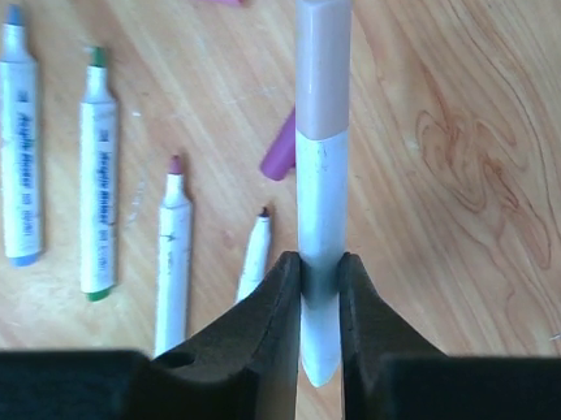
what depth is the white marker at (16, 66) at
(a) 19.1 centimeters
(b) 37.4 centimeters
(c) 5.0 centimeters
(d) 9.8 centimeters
a

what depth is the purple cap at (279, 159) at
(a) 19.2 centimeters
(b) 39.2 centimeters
a

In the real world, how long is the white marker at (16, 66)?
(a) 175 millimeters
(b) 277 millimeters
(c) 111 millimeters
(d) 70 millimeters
c

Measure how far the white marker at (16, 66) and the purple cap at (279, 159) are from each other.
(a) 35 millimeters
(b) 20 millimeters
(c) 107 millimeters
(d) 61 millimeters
c

